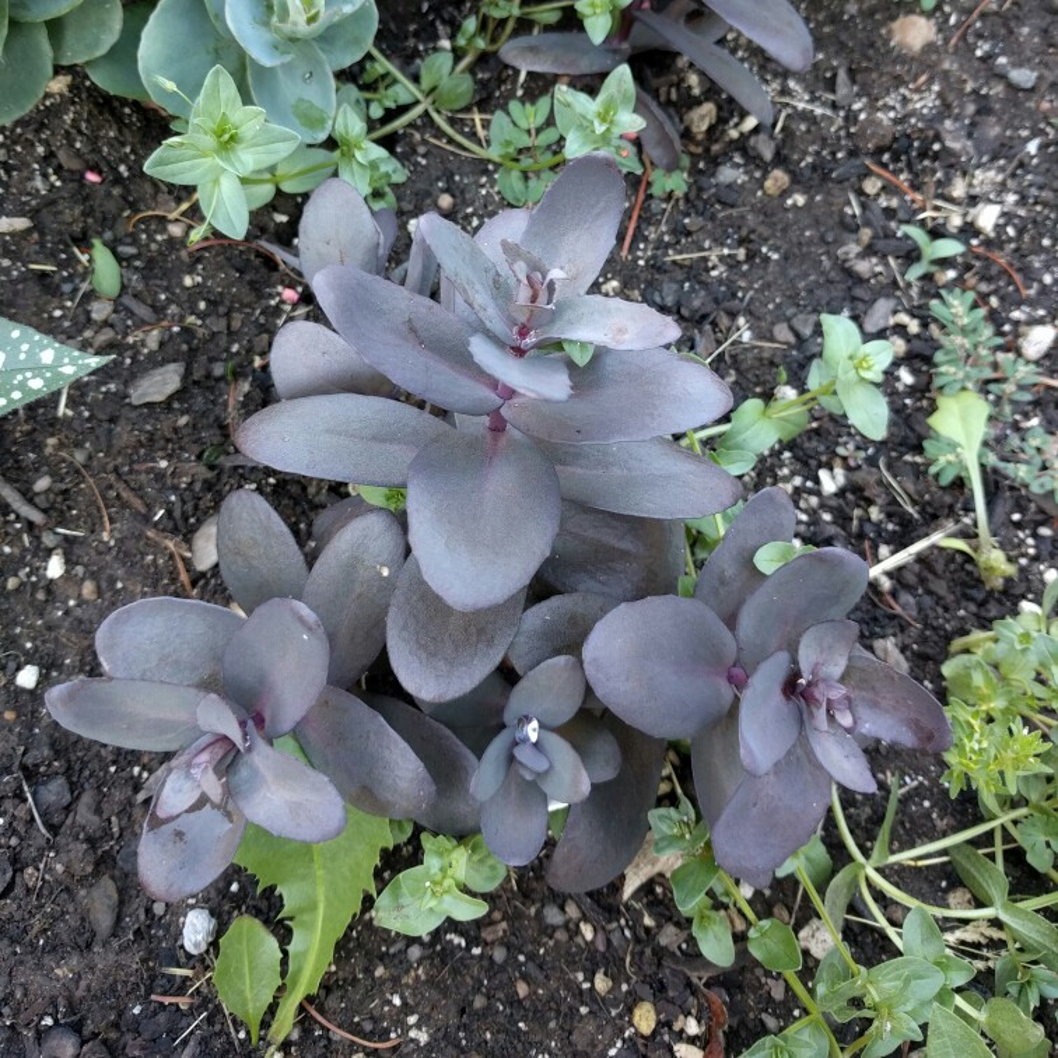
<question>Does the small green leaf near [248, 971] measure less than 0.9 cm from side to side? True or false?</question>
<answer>false</answer>
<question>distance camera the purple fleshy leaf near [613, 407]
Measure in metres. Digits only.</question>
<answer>0.39</answer>
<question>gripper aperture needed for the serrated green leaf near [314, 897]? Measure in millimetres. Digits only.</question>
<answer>42</answer>
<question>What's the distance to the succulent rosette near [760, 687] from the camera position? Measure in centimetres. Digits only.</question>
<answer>40</answer>
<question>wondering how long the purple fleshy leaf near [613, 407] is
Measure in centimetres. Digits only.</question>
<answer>6</answer>
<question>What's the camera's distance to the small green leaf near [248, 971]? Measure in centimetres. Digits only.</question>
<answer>46</answer>
